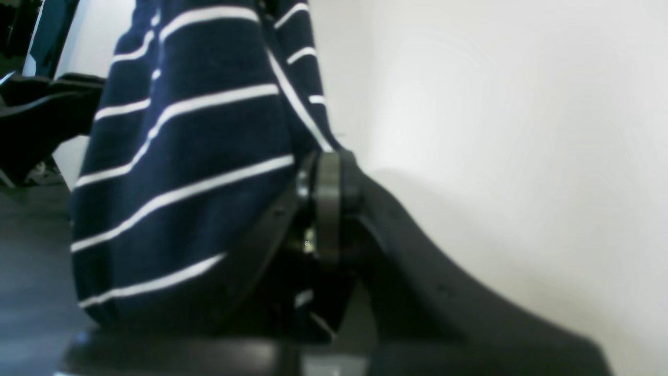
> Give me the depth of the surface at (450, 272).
2.5 inches
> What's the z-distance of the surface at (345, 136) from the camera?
6.0 inches
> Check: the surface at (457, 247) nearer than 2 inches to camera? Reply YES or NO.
NO
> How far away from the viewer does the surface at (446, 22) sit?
5.0 inches
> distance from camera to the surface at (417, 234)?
2.9 inches
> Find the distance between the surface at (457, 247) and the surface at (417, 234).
2.2 inches
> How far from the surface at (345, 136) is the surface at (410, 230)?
3.4 inches
